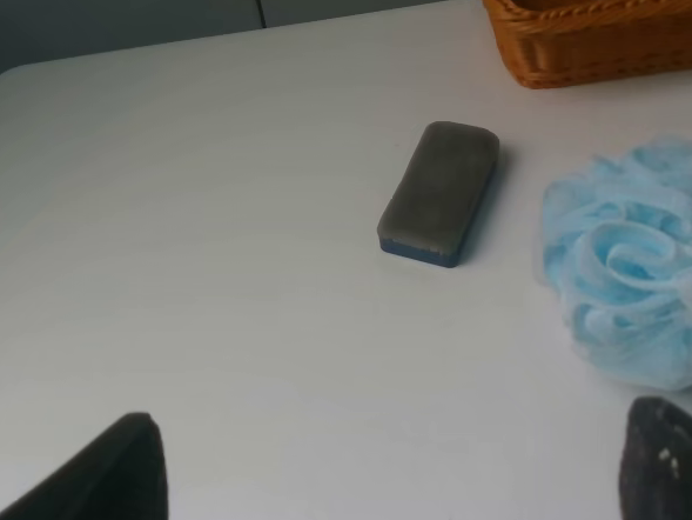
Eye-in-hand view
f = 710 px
### Could you work out the distance between the surface at (377,306) and the pouf seen at (638,268)?
0.171 m.

### Distance of the surface at (617,186) relative to the surface at (416,42)?
0.327 m.

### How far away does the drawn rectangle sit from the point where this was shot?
Drawn rectangle not visible.

